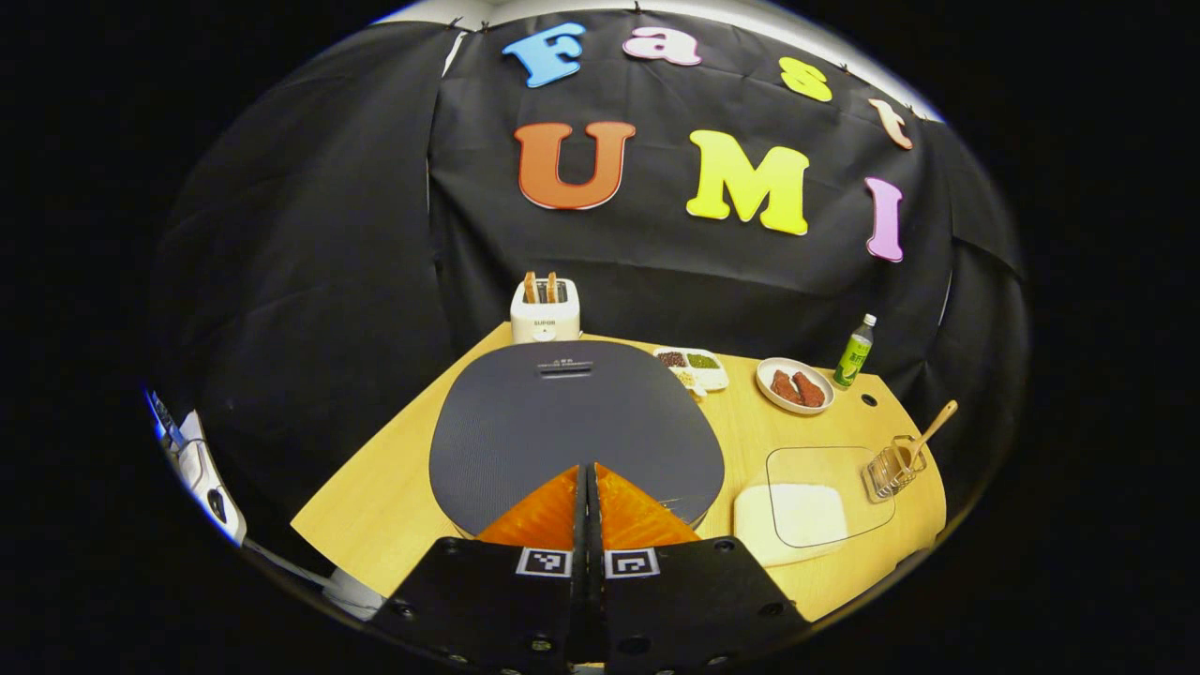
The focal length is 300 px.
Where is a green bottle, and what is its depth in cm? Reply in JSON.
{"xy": [854, 352], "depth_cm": 50.2}
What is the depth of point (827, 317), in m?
0.692
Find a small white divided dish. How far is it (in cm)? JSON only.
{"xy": [692, 368], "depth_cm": 61.1}
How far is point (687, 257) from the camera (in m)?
0.715
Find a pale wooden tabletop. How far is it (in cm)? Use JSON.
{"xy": [393, 487], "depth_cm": 28.5}
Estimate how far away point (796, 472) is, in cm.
33.8
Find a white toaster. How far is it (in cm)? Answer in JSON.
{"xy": [546, 314], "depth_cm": 48.2}
